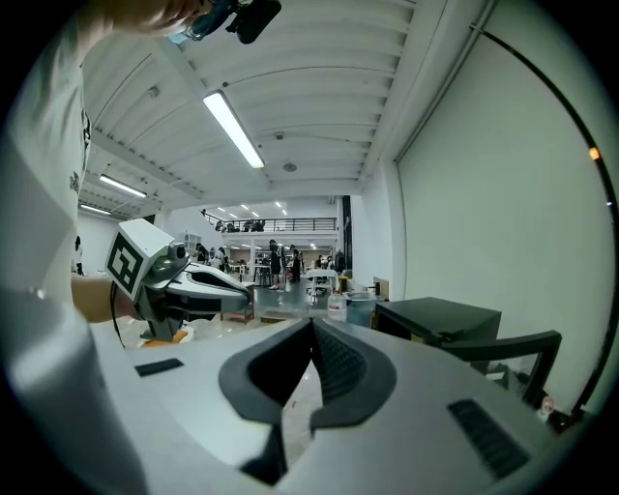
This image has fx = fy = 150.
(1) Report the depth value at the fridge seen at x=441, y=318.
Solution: about 0.36 meters
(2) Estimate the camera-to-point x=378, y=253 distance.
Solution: about 2.04 meters
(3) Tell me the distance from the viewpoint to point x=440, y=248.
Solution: about 1.01 meters
